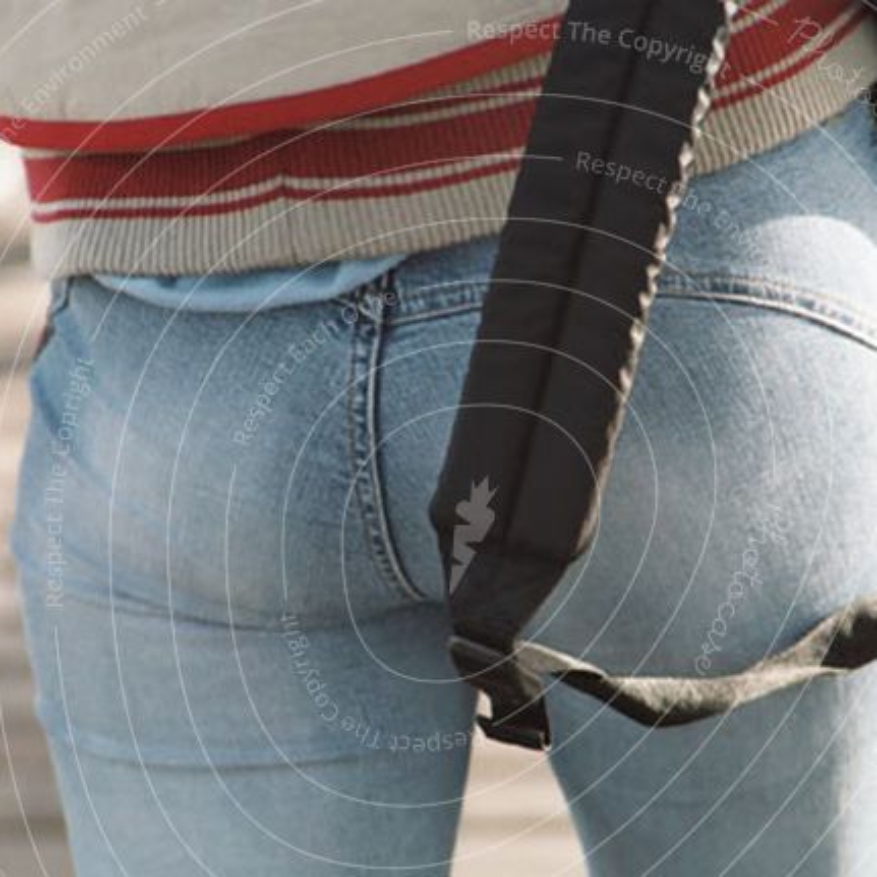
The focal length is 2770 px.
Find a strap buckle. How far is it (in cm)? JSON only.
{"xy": [503, 692], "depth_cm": 103.0}
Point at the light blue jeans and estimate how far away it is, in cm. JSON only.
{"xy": [363, 715], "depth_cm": 112.2}
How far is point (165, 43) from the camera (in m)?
1.002
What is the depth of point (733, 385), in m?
1.018
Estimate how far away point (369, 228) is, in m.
1.014
